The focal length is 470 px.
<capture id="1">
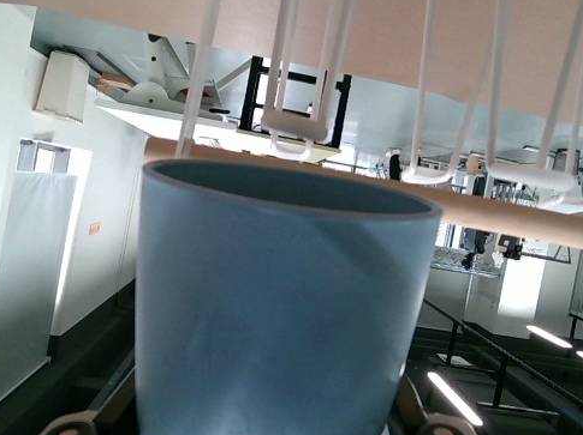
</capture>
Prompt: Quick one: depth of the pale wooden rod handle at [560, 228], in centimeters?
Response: Roughly 18.9 centimeters.

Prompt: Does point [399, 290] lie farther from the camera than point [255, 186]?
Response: No.

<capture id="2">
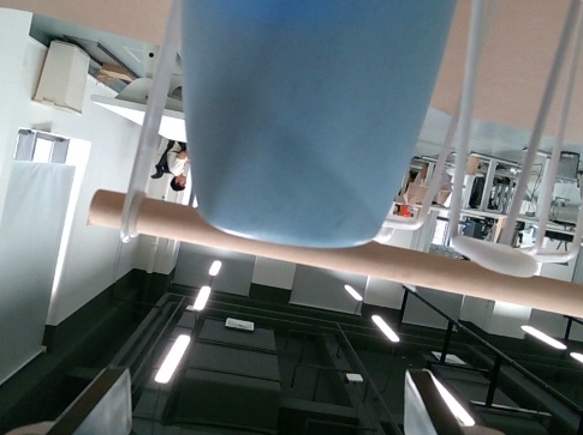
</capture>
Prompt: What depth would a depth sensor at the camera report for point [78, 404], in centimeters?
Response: Roughly 12.8 centimeters.

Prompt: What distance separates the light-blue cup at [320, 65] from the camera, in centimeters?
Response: Roughly 10.6 centimeters.

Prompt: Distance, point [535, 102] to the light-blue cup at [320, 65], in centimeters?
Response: Roughly 47.5 centimeters.

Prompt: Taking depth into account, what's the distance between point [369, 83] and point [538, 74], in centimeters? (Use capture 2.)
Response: Roughly 37.5 centimeters.

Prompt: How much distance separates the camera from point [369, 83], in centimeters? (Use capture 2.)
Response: Roughly 10.9 centimeters.

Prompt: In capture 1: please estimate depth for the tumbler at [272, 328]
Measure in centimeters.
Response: Roughly 10.0 centimeters.

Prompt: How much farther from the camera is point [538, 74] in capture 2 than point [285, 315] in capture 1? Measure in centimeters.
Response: 31.0 centimeters.

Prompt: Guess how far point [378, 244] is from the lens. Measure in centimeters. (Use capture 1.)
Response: Roughly 9.8 centimeters.

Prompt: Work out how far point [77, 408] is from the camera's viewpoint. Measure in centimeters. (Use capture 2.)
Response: Roughly 12.5 centimeters.

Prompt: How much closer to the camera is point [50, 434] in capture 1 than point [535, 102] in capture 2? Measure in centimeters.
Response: 38.2 centimeters.

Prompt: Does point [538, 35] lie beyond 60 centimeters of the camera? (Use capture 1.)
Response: No.

